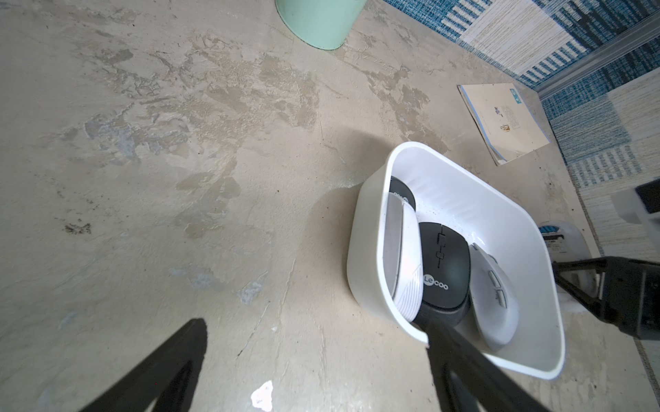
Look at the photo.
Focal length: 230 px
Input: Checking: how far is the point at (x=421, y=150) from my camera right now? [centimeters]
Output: approx. 22.9 cm
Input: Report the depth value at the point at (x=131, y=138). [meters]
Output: approx. 0.179 m
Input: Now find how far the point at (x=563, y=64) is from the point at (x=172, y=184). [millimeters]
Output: approx. 904 mm
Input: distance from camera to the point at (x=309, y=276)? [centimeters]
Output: approx. 20.5 cm
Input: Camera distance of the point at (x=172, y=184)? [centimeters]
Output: approx. 18.2 cm
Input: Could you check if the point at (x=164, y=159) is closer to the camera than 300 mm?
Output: yes
